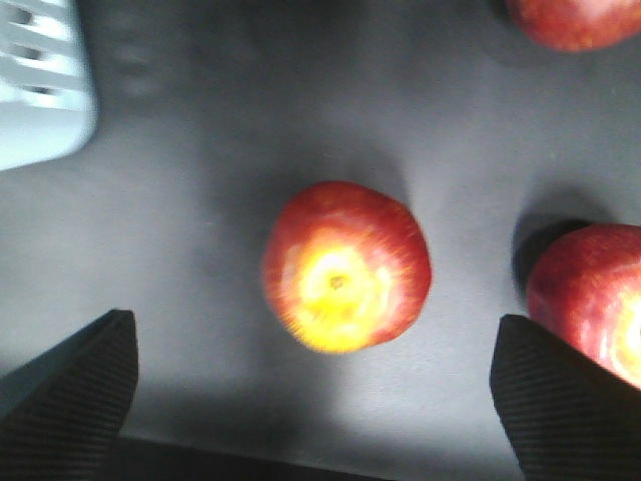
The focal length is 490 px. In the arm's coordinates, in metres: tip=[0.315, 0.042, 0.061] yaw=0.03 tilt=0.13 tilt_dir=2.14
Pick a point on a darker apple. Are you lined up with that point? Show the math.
Darker apple: pixel (571, 25)
Going straight down, the gripper lands at: (332, 243)
Gap right in the picture ≈ 0.094 m
Gap up in the picture ≈ 0.088 m
Picture right, in the arm's axes = (cos(yaw), sin(yaw)) = (cos(0.03), sin(0.03)) = (1.000, 0.030)
Picture up, in the arm's axes = (-sin(yaw), cos(yaw)) = (-0.030, 1.000)
Move = gap right · picture right + gap up · picture up = 0.094 · (1.000, 0.030) + 0.088 · (-0.030, 1.000) = (0.091, 0.091) m
Target = tip + move = (0.315, 0.042) + (0.091, 0.091) = (0.406, 0.133) m
Length of the move = √(0.091² + 0.091²) = 0.129 m
Lined up (within 0.02 m)? 0.129 ≥ 0.02, so no
